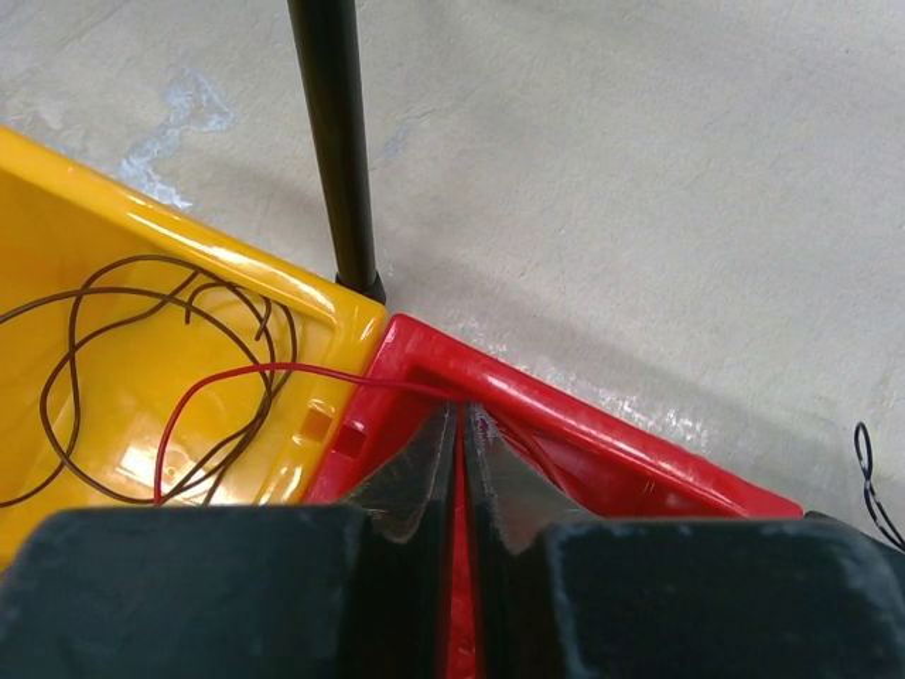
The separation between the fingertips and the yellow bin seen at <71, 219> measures 11.9 centimetres.
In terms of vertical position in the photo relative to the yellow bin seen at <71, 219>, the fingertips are further down.
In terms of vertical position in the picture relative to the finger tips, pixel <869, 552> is further down.
